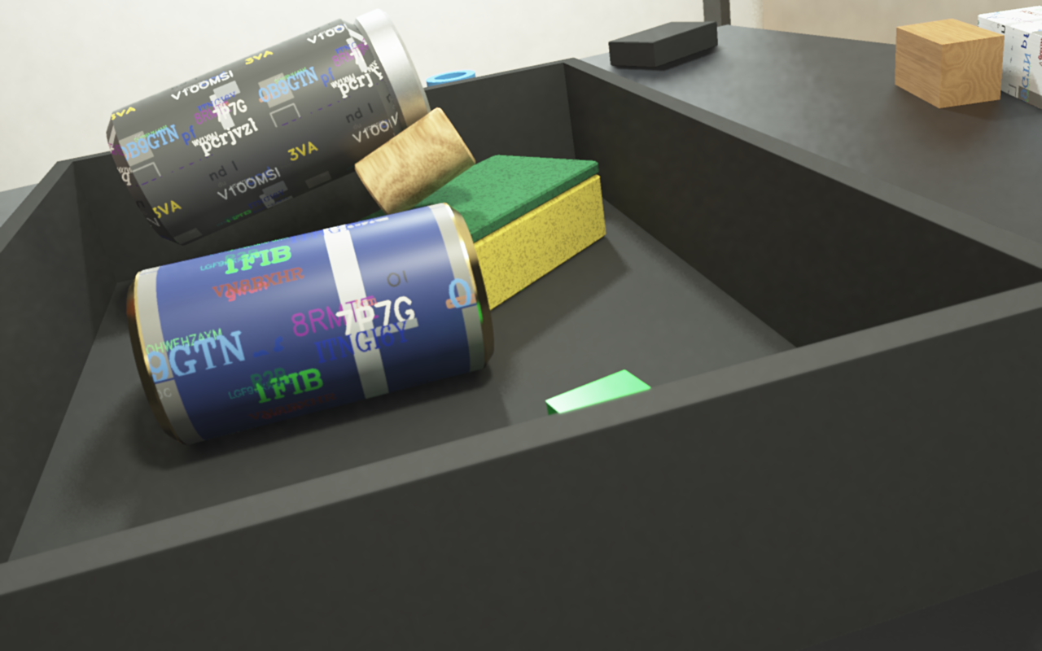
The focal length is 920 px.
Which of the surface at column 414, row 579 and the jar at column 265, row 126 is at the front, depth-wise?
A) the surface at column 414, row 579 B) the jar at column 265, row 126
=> A
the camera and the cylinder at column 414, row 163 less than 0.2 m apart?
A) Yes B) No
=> B
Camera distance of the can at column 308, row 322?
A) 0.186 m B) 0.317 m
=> B
